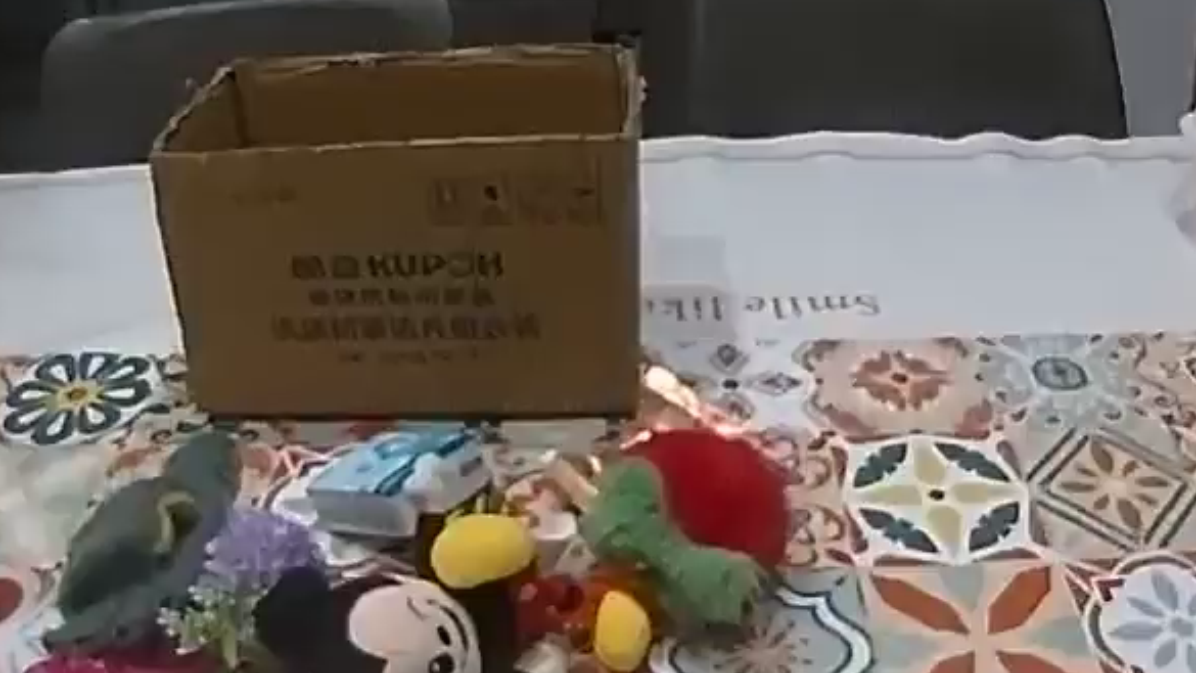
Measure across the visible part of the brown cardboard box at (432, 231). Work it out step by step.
Real size ≈ 23.0 cm
Endpoints: (163, 234), (637, 230)
Size in pixels = √((637 - 163)² + (234 - 230)²) = 474 px
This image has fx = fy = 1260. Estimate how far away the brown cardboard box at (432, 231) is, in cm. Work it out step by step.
Depth = focal length × real size / size in pixels = 1260 × 23.0 / 474 = 61.1 cm
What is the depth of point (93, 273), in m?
0.813
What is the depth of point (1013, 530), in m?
0.548
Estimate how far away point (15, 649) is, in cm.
50.8
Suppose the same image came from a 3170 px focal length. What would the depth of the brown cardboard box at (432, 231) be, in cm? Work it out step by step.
Depth = focal length × real size / size in pixels = 3170 × 23.0 / 474 = 153.8 cm
